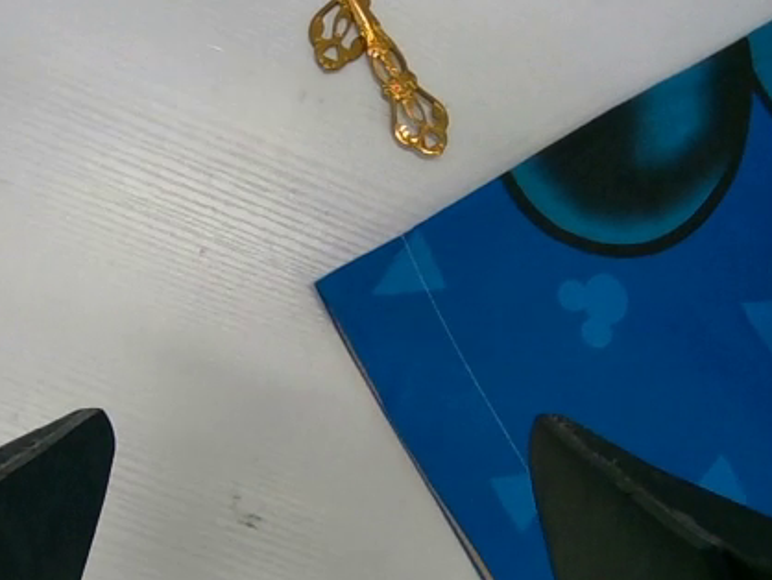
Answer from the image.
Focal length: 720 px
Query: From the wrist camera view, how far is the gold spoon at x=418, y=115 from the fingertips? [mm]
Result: approximately 213 millimeters
